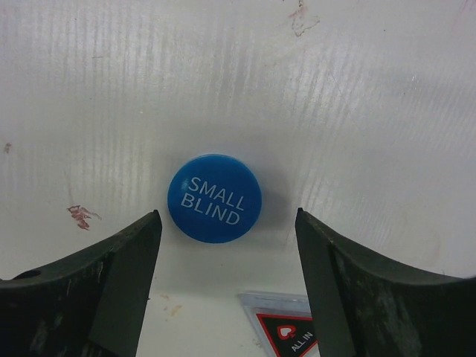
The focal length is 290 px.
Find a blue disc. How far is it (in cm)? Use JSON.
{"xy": [213, 197], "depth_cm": 15.5}
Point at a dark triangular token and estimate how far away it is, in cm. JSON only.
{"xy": [291, 335], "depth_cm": 18.1}
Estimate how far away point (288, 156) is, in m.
0.155
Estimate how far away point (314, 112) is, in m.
0.148
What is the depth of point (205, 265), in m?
0.173
